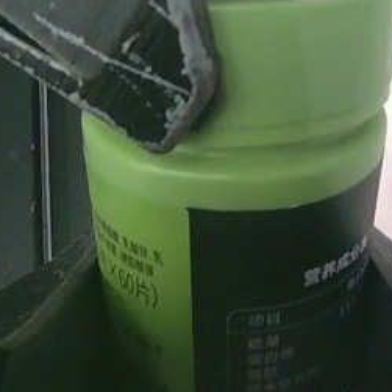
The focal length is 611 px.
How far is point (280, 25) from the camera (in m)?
0.07
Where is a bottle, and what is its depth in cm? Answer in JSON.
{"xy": [239, 289], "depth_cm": 9.1}
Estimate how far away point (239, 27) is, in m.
0.07
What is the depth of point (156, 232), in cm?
8.8
